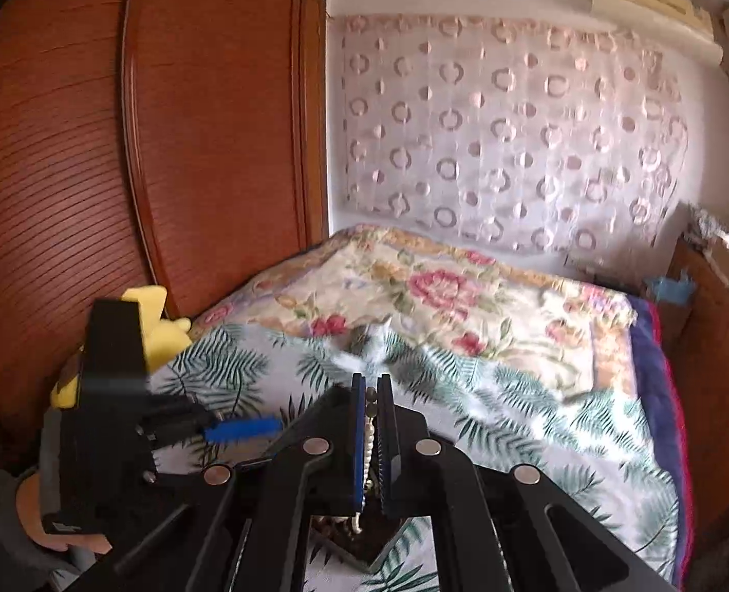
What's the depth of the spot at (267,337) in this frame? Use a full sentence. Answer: The spot at (267,337) is at a depth of 0.45 metres.
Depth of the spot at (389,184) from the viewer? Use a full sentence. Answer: In this image, the depth of the spot at (389,184) is roughly 2.08 metres.
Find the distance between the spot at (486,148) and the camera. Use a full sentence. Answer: In this image, the depth of the spot at (486,148) is roughly 1.65 metres.
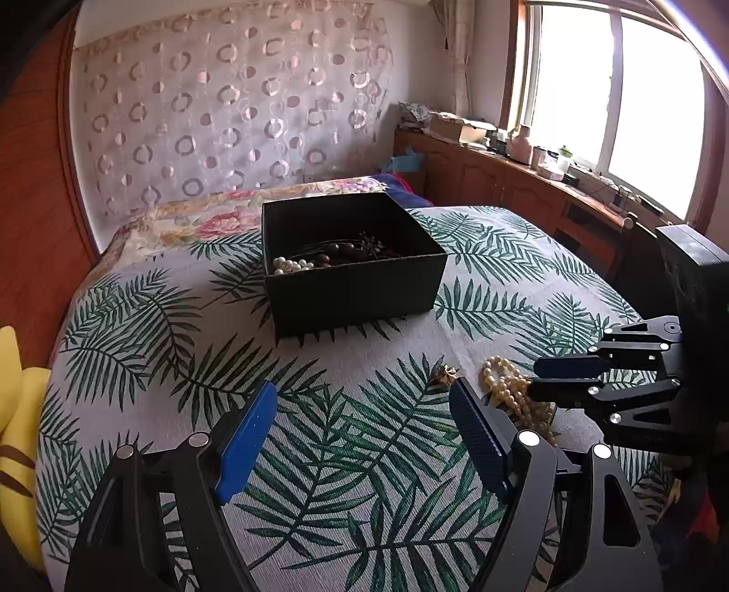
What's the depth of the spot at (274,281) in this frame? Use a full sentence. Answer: The spot at (274,281) is at a depth of 0.16 metres.
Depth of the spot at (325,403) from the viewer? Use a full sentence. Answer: In this image, the depth of the spot at (325,403) is roughly 0.16 metres.
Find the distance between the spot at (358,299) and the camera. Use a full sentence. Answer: In this image, the depth of the spot at (358,299) is roughly 0.19 metres.
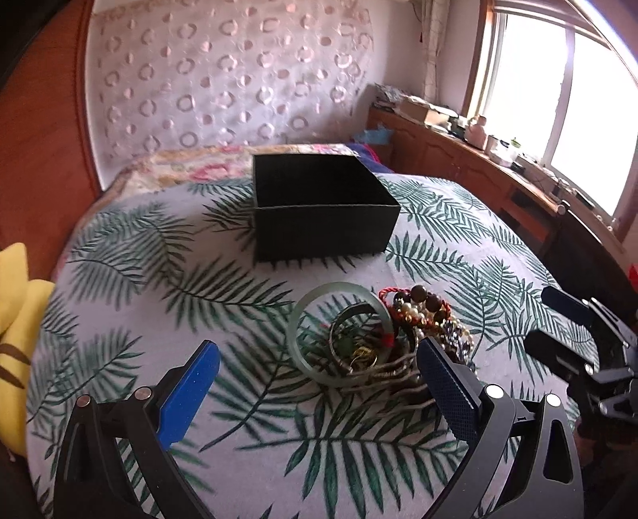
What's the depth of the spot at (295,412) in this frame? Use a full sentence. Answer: The spot at (295,412) is at a depth of 0.13 metres.
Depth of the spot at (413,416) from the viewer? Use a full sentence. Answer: In this image, the depth of the spot at (413,416) is roughly 0.13 metres.
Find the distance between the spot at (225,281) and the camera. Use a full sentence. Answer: In this image, the depth of the spot at (225,281) is roughly 0.20 metres.
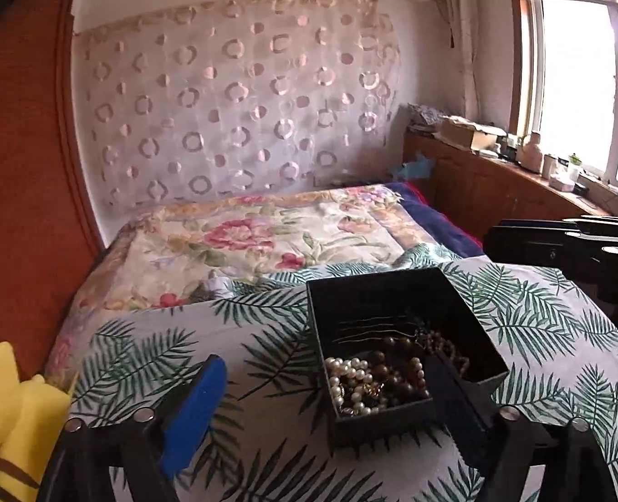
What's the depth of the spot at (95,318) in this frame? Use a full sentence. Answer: The spot at (95,318) is at a depth of 0.57 metres.
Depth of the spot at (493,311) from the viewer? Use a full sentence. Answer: In this image, the depth of the spot at (493,311) is roughly 0.27 metres.
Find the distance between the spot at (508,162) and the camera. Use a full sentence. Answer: In this image, the depth of the spot at (508,162) is roughly 1.31 metres.
